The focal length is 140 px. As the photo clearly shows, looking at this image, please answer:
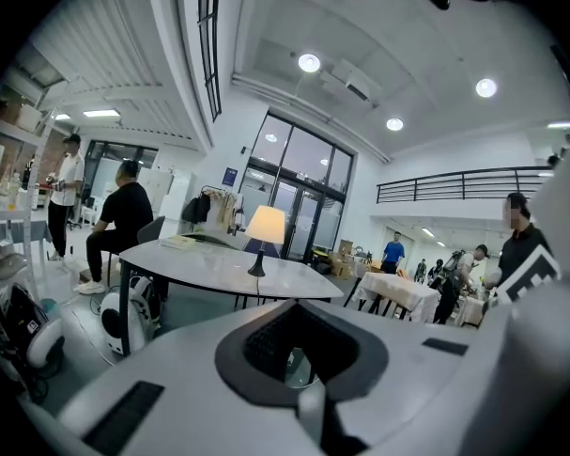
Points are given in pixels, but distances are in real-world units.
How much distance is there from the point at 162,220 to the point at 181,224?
194.8cm

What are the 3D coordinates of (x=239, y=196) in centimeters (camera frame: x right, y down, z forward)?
(-107.2, -73.6, 327.7)

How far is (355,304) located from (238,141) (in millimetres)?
4660

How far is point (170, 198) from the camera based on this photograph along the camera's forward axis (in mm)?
2760

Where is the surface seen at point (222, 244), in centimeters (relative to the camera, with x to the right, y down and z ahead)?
(-113.6, 30.3, 245.5)

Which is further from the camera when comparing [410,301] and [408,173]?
[408,173]

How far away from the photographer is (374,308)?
4.484 ft

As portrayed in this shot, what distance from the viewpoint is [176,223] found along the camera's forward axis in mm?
2791

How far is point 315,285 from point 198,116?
3206 mm

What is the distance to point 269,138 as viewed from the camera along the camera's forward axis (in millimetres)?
3908

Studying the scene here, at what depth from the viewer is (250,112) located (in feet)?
11.31

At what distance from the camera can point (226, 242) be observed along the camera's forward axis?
2.42 m

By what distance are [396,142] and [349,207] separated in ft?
9.94

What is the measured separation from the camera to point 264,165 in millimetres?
3873

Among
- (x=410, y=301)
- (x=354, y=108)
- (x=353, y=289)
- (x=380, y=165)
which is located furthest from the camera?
(x=380, y=165)

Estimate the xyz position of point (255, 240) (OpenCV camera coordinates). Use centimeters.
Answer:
(-33.9, 14.2, 163.7)

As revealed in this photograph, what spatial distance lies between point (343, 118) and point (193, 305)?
5747mm

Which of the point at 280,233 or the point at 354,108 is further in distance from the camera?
the point at 354,108

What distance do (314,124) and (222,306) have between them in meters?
5.08

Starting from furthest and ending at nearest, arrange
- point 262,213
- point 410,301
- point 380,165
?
point 380,165
point 410,301
point 262,213

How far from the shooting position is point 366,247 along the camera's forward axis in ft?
15.24

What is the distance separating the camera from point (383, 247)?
494.6cm

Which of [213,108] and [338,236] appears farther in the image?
[338,236]
